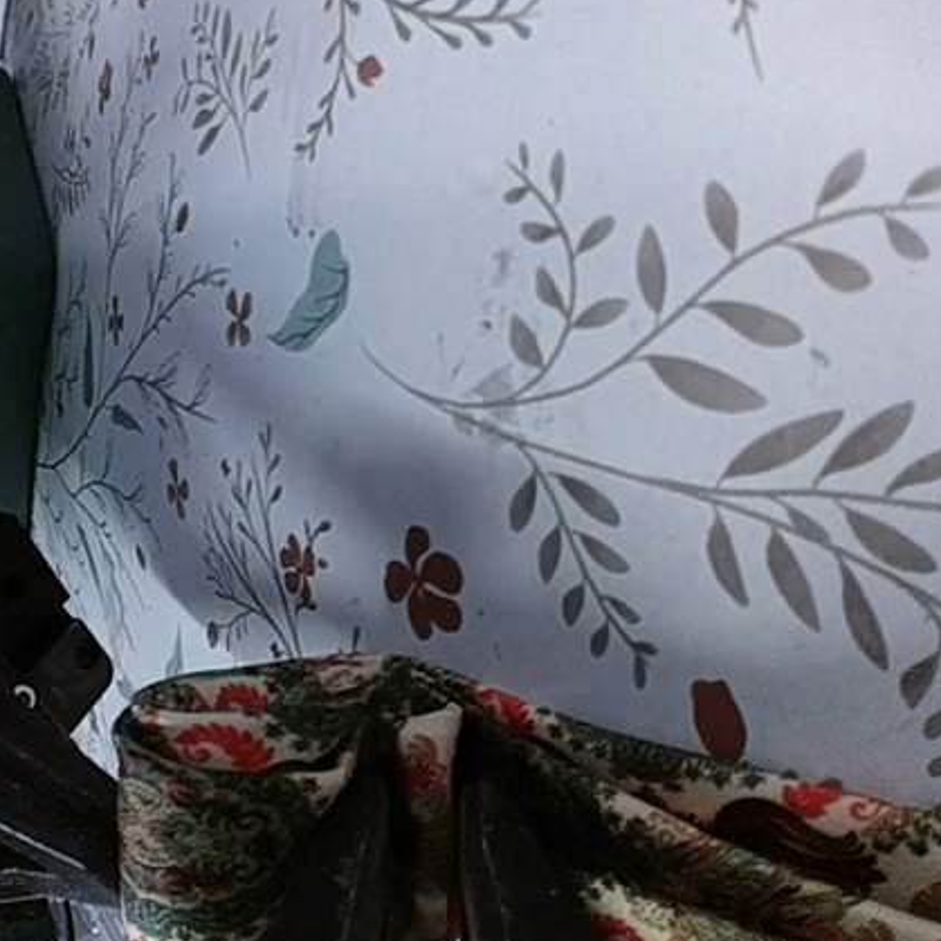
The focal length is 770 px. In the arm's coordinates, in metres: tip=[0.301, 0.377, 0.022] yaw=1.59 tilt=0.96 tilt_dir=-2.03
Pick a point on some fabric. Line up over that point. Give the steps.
Fabric: at (692, 854)
Where the gripper would land: (425, 804)
Error right in the picture ≈ 0.039 m
Error up in the picture ≈ 0.010 m (measured in the arm's xy plane; from this camera angle, the point appears below the landing spot)
Picture right, in the arm's axes = (cos(yaw), sin(yaw)) = (cos(1.59), sin(1.59)) = (-0.019, 1.000)
Picture up, in the arm's axes = (-sin(yaw), cos(yaw)) = (-1.000, -0.019)
Move = error right × picture right + error up × picture up = 0.039 × (-0.019, 1.000) + 0.010 × (-1.000, -0.019) = (-0.011, 0.039) m
Goal = tip + move = (0.301, 0.377) + (-0.011, 0.039) = (0.290, 0.416) m
Distance to move = √((-0.011)² + 0.039²) = 0.041 m
Lined up before moving (within 0.02 m)? 0.041 ≥ 0.02, so no
